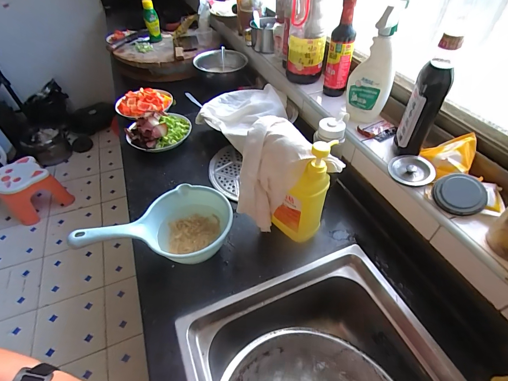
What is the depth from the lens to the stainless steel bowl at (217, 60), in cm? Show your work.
Edges: (192, 60), (247, 60)
True size across the view ≈ 22.2 cm
Size in the image = 247 − 192 = 55 px
Focal length ≈ 280 px
Depth = focal length × true size ÷ size in the image = 280 × 22.2 ÷ 55 = 113.0 cm
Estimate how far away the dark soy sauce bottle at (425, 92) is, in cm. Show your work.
Edges: (453, 32), (406, 155)
True size across the view ≈ 25.4 cm
Size in the image = √((453 − 406)² + (155 − 32)²) = 132 px
Depth = focal length × true size ÷ size in the image = 280 × 25.4 ÷ 132 = 53.9 cm
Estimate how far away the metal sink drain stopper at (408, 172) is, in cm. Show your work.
Edges: (387, 169), (435, 172)
True size across the view ≈ 9.9 cm
Size in the image = √((435 − 387)² + (172 − 169)²) = 48 px
Depth = focal length × true size ÷ size in the image = 280 × 9.9 ÷ 48 = 57.8 cm
